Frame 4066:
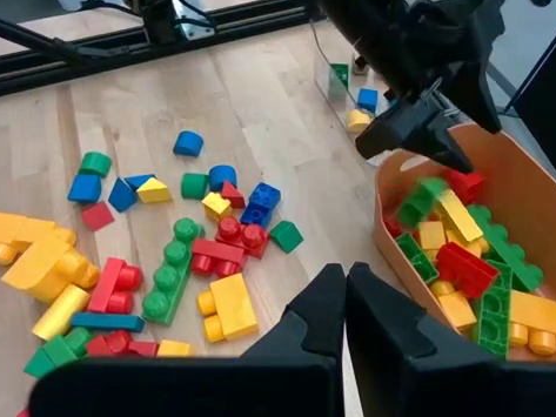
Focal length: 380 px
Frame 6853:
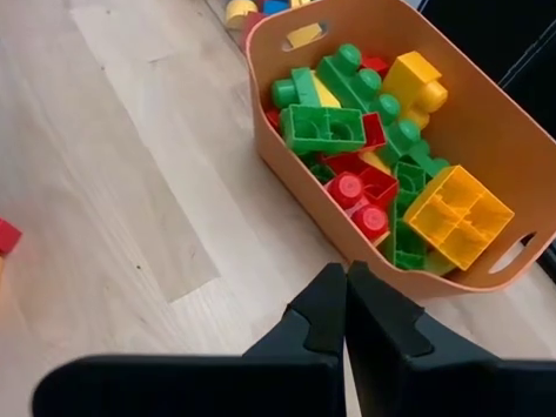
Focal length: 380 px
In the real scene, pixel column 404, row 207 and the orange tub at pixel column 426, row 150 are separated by 79 mm, point to point.
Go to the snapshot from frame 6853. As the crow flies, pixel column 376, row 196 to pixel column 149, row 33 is 321 mm.
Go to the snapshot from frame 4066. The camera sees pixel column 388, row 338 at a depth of 64 mm.
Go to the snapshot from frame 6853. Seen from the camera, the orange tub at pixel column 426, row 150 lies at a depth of 388 mm.
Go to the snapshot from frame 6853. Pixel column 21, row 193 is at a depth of 342 mm.
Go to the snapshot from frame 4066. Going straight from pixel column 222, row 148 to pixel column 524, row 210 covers 420 mm.
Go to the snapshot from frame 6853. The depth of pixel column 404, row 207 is 350 mm.
